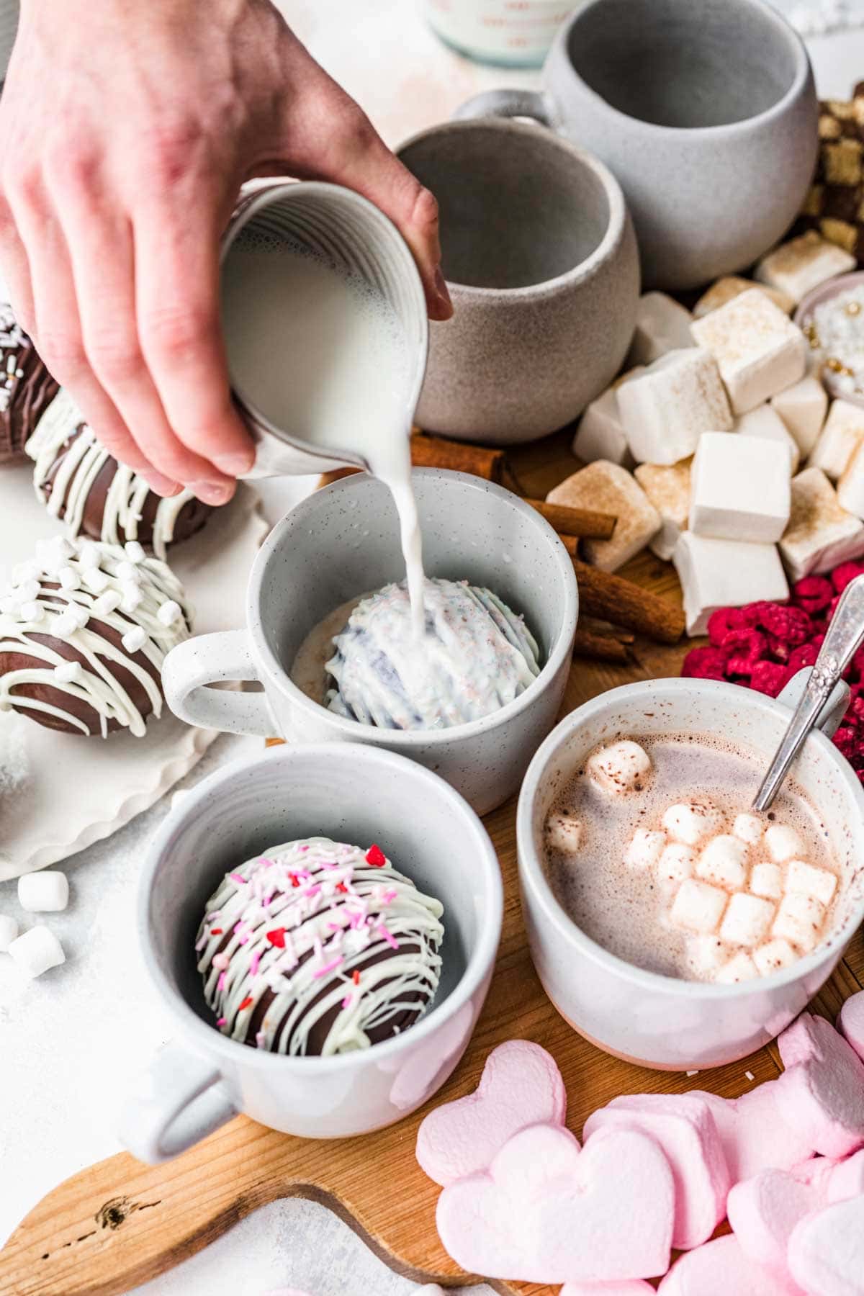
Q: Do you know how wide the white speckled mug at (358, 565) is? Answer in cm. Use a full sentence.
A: The estimated width of the white speckled mug at (358, 565) is 9.8 centimeters.
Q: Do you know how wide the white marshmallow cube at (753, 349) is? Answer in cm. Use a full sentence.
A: The estimated width of the white marshmallow cube at (753, 349) is 2.8 centimeters.
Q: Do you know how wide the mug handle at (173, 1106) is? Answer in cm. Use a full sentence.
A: The estimated width of the mug handle at (173, 1106) is 2.8 centimeters.
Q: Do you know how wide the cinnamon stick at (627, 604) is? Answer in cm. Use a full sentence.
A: The estimated width of the cinnamon stick at (627, 604) is 1.3 centimeters.
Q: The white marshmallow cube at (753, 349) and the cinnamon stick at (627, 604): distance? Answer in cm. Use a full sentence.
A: The actual distance between the white marshmallow cube at (753, 349) and the cinnamon stick at (627, 604) is close to 9.7 centimeters.
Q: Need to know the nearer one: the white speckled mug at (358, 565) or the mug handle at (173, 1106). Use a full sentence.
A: When the white speckled mug at (358, 565) and the mug handle at (173, 1106) are compared by distance to the camera, the closer is the mug handle.
